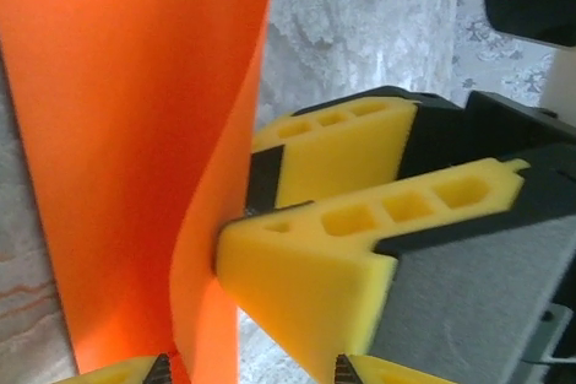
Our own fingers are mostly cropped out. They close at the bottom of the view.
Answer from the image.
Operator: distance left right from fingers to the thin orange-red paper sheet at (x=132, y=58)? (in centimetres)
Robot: 2.6 left
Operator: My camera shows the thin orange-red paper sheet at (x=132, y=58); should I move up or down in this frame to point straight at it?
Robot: up
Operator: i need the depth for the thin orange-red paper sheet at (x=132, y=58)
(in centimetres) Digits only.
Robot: 10.2
